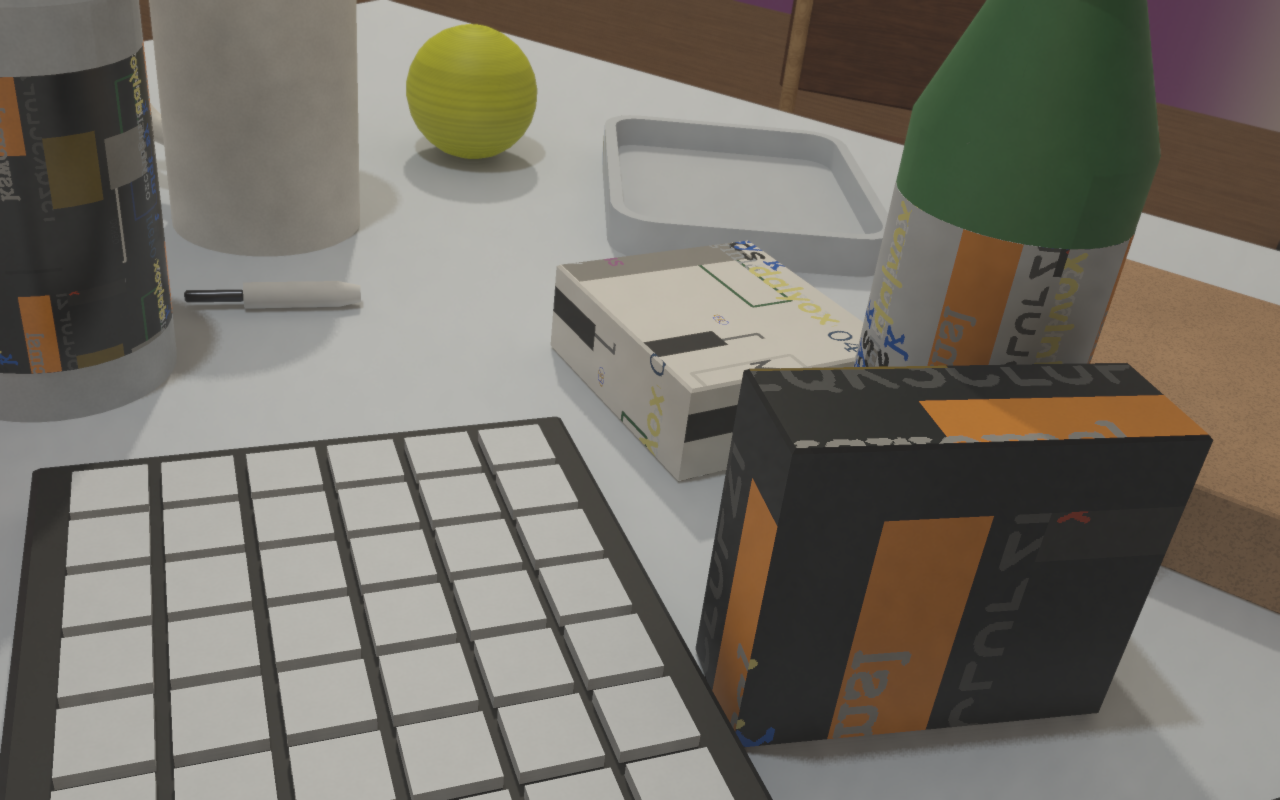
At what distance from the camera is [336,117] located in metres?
0.409

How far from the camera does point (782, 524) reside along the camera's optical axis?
0.694 feet

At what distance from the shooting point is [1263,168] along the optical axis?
3792 millimetres

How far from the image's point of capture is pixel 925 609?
23.1 centimetres

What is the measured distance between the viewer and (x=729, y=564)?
0.239 metres

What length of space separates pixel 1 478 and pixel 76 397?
0.031 meters

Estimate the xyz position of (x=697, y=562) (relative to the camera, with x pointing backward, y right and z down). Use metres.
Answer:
(-0.293, 0.014, 0.041)

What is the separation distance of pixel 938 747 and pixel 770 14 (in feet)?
16.606

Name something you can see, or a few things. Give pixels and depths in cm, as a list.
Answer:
- box [691,340]: 33.1 cm
- ball [471,91]: 48.6 cm

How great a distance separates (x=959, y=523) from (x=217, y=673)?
0.143m

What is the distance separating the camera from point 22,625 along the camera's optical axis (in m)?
0.231

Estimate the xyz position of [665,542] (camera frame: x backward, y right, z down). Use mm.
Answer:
(-298, 6, 36)

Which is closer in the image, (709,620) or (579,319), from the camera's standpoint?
(709,620)

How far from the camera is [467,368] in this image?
363 millimetres

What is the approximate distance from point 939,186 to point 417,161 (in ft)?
1.050

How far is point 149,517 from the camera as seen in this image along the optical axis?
26.1 centimetres

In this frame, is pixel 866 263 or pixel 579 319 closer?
pixel 579 319

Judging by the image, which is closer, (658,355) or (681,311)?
(658,355)
